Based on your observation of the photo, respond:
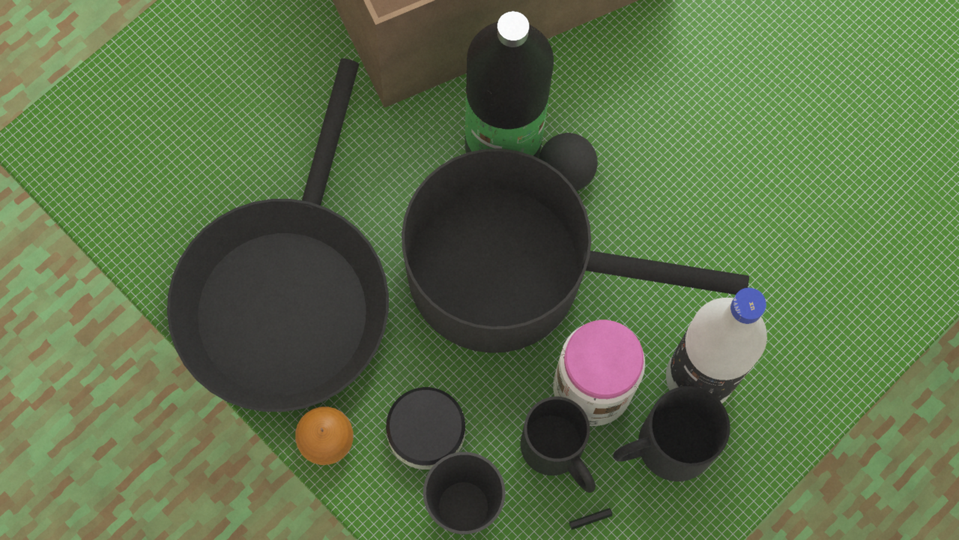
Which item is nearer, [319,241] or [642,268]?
[642,268]

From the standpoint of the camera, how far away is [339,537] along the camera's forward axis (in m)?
2.529

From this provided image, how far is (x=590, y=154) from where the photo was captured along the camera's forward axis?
1.746m

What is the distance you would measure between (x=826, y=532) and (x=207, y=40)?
1.321 m

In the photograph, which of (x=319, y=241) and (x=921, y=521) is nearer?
(x=319, y=241)

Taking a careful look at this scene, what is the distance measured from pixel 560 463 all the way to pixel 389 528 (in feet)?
0.663

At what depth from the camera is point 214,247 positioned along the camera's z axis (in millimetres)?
1746

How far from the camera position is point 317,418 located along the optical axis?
166.0 centimetres

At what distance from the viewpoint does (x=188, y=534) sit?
2.527 m

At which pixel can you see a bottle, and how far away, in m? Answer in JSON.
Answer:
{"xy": [721, 344], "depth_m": 1.519}

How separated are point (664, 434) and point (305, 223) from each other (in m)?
0.461

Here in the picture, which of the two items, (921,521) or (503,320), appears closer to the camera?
(503,320)

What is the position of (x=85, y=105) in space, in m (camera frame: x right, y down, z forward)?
(-0.455, -0.190, 1.815)

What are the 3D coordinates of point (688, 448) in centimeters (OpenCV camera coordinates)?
(22.6, 19.3, 170.8)

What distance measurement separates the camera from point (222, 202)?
1.784 meters

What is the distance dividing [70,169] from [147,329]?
2.828 ft

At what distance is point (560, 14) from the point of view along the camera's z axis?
70.84 inches

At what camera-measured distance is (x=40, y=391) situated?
2.589 meters
